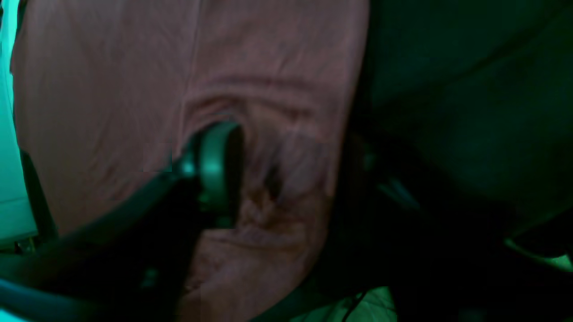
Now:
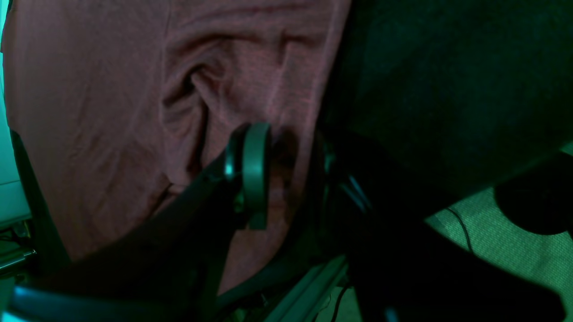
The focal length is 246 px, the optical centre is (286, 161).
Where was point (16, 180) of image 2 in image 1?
[22, 198]
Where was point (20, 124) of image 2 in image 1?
[31, 144]
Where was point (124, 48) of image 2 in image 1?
[144, 93]
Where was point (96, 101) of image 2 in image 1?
[114, 135]
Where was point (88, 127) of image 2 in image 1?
[104, 157]
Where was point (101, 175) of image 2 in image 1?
[114, 203]
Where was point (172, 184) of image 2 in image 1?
hidden
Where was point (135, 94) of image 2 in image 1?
[153, 134]
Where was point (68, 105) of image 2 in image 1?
[85, 135]
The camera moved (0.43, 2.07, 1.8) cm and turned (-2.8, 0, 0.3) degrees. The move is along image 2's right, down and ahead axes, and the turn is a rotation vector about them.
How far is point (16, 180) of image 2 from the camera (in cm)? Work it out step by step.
Same point in image 1: (22, 198)
Lens distortion: too large to triangulate
Depth ≈ 62.6 cm
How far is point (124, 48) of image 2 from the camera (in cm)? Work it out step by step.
Same point in image 1: (144, 93)
Lens distortion: small
With the camera's turn undone = (144, 93) rotated by (2.8, 0, -0.3) degrees = (142, 81)
Disparity in y = 81 - 48 = 33 px
Pixels from centre = 81 - 161 = -80 px
Depth = (focal length · move down - pixels from centre · move ahead) / disparity = (246 · 2.07 - (-80) · 1.8) / 33 = (509.22 - (-144)) / 33 = 653.22 / 33 = 19.8 cm
